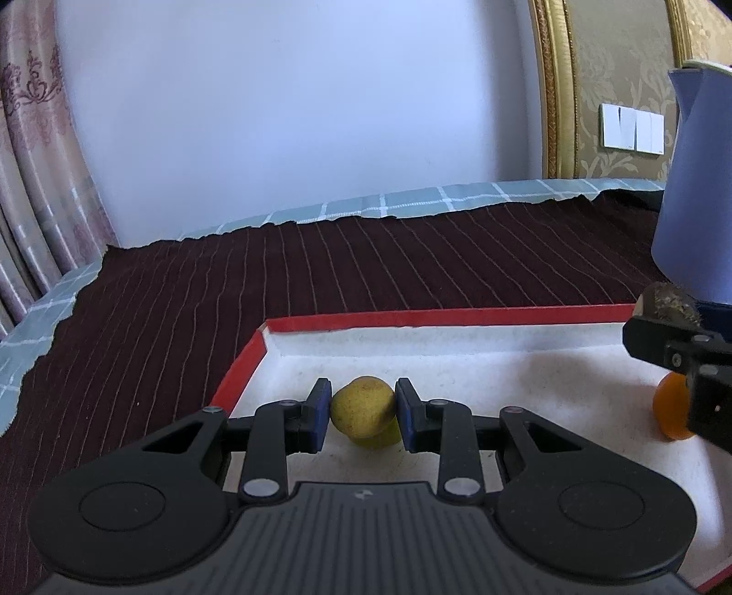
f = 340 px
> How far does the spot at (460, 413) lie from the point of view of this shot? Tell me briefly.
Somewhere near 94 mm.
> Is the camera more than 500 mm away from the spot at (206, 294)? (Y/N)
N
> Is the spot at (494, 98) or is the spot at (162, 364) the farther one from the camera? Answer in a sentence.
The spot at (494, 98) sits farther back.
> What's the spatial distance between the spot at (489, 132) and the spot at (494, 98)? Tell me briefly.
Around 78 mm, point to point.
> What distance separates the spot at (489, 132) from the camera? Answer in a sentence.
I'd say 633 mm.
> Work out how far the spot at (108, 170) is from the camera's viewpoint. Answer in a sentence.
The spot at (108, 170) sits about 756 mm away.
